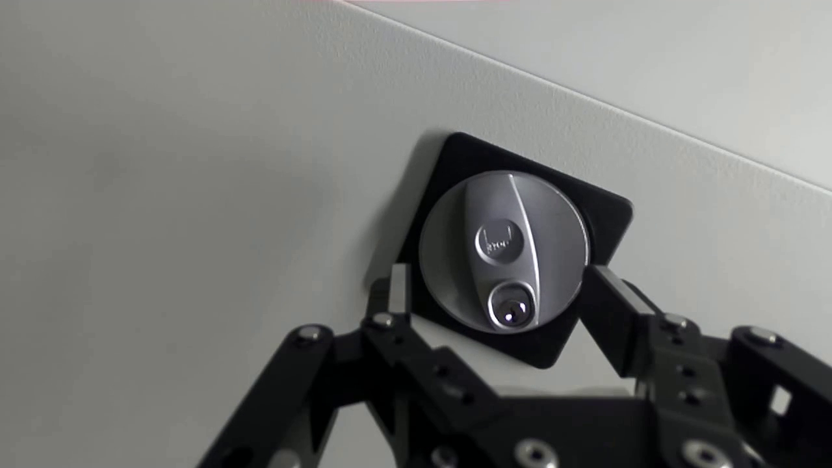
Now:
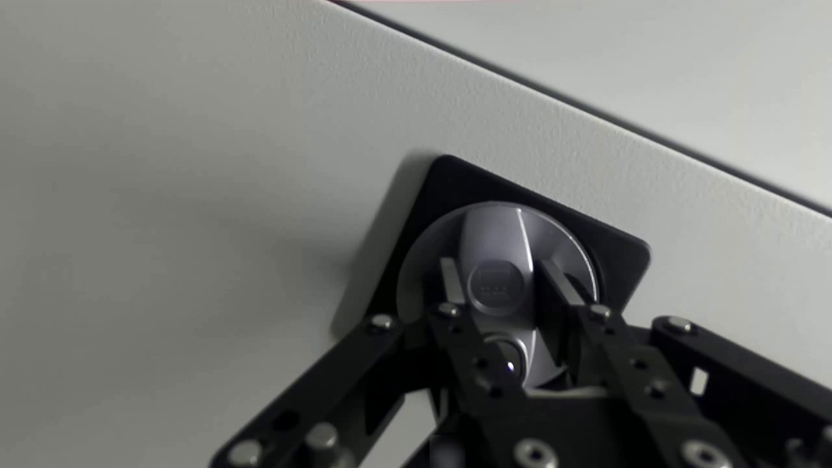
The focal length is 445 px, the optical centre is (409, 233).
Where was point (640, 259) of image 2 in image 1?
[624, 214]
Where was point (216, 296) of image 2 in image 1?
[264, 261]
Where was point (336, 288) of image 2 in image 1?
[367, 251]
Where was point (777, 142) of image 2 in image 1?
[738, 111]
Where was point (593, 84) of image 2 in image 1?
[581, 68]
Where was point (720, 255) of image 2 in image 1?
[692, 209]
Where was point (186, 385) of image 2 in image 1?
[240, 339]
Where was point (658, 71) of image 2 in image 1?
[636, 54]
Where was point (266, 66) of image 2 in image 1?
[302, 62]
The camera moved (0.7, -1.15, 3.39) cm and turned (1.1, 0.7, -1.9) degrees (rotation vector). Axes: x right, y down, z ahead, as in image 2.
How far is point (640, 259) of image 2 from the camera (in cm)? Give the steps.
Same point in image 1: (624, 214)
Lens distortion: small
Without the rotation = (624, 214) rotated by (-1.1, -0.7, 1.9) degrees = (618, 230)
Shift in y = 230 - 259 = -29 px
Pixels from centre = 230 - 233 = -3 px
Depth = (focal length * move down - pixels from centre * move ahead) / shift = (445 * (-1.15) - (-3) * 3.39) / (-29) = (-511.75 - (-10.17)) / (-29) = -501.58 / (-29) = 17.3 cm
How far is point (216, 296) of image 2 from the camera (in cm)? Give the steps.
Same point in image 1: (264, 261)
Lens distortion: small
Without the rotation = (264, 261) rotated by (-1.1, -0.7, 1.9) degrees = (257, 265)
Shift in x = 257 - 216 = 41 px
Pixels from centre = 257 - 409 = -152 px
Depth = (focal length * move right - pixels from centre * move ahead) / shift = (445 * 0.7 - (-152) * 3.39) / 41 = (311.5 - (-515.28)) / 41 = 826.78 / 41 = 20.2 cm
